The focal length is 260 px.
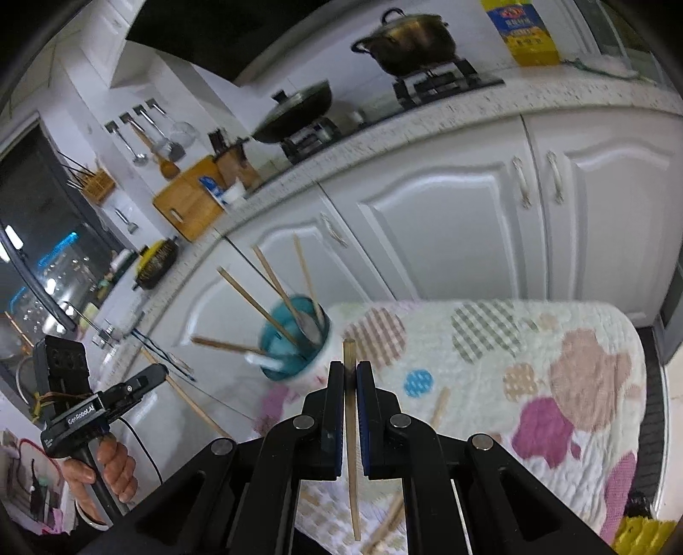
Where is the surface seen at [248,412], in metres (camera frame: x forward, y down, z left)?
(0.836, 0.386, 0.338)

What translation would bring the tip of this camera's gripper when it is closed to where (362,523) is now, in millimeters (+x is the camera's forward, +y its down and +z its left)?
(104, 226, -21)

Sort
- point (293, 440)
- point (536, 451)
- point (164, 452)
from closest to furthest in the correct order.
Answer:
point (293, 440), point (536, 451), point (164, 452)

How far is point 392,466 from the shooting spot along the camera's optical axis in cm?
6.3

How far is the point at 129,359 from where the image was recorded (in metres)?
0.523

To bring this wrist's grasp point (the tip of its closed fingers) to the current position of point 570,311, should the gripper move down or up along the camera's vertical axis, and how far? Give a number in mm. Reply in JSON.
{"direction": "up", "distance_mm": 26}

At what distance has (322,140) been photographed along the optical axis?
545mm

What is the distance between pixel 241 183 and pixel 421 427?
1.131 m

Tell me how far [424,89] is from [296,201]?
0.439 meters

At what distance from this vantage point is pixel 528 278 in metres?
0.516

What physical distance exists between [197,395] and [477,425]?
76.7 cm

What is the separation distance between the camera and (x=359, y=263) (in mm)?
703

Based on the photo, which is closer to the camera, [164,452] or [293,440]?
[293,440]

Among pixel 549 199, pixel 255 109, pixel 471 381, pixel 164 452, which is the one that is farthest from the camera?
pixel 255 109

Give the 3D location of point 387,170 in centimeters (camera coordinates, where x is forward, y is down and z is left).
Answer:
(45.9, -25.6, -8.4)

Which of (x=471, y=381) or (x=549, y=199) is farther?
(x=549, y=199)

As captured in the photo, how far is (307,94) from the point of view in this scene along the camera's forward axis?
58.0 cm

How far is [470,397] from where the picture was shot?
11.04 inches

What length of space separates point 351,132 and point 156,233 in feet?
3.629

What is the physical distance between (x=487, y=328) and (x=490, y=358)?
0.047 meters

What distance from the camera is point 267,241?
2.510ft

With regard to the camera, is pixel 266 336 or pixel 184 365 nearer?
pixel 266 336

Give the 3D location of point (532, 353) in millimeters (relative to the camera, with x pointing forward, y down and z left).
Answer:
(261, 62, -234)

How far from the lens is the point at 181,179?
0.900 metres

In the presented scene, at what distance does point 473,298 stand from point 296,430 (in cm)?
67.7

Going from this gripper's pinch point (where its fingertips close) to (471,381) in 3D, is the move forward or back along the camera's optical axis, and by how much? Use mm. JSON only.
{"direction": "forward", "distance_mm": 164}

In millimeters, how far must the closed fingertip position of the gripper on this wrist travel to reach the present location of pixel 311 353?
249
